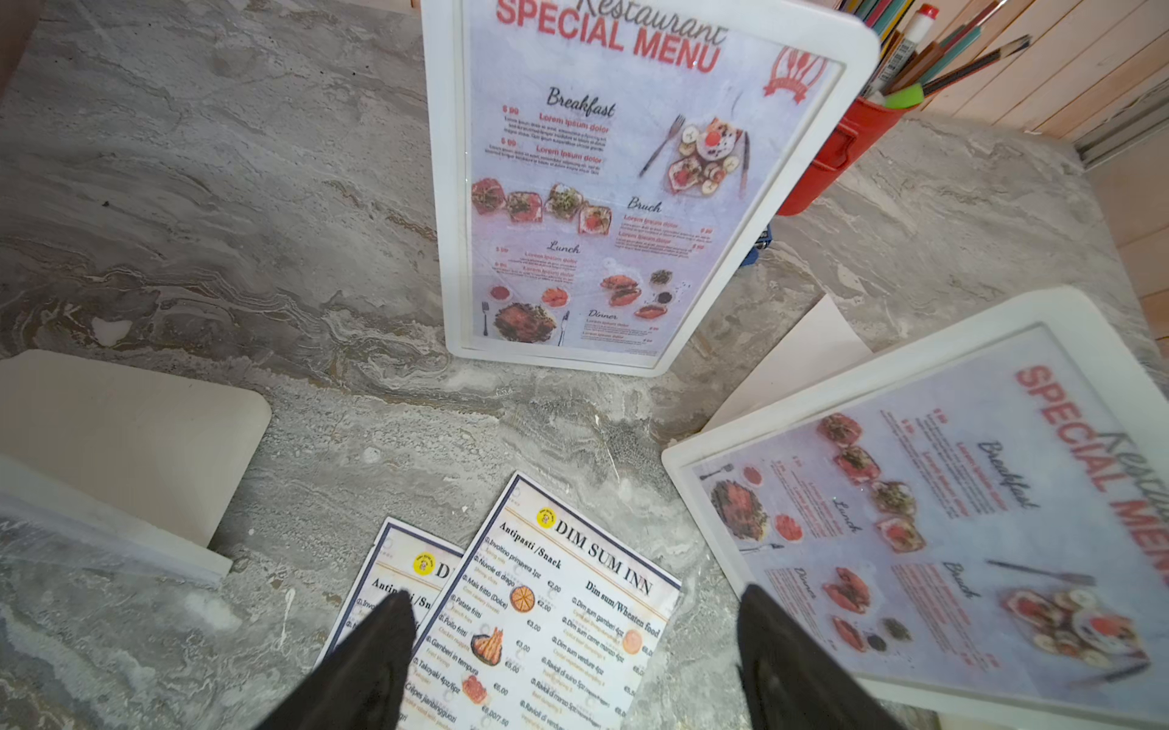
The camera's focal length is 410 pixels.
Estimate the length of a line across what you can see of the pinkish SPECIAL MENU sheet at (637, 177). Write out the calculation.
Physical size ~ 13.8 cm
Endpoints: (469, 177), (770, 177)
Apparent size = 770 - 469 = 301 px
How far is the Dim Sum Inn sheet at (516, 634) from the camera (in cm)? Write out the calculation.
Physical size ~ 13.6 cm
Endpoints: (444, 590), (630, 703)
Apparent size = sqrt((630 - 444)**2 + (703 - 590)**2) = 218 px
Depth = focal length * physical size / apparent size = 410 * 13.6 / 218 = 25.6 cm
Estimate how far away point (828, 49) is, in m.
0.149
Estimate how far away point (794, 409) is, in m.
0.210
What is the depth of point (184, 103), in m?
0.307
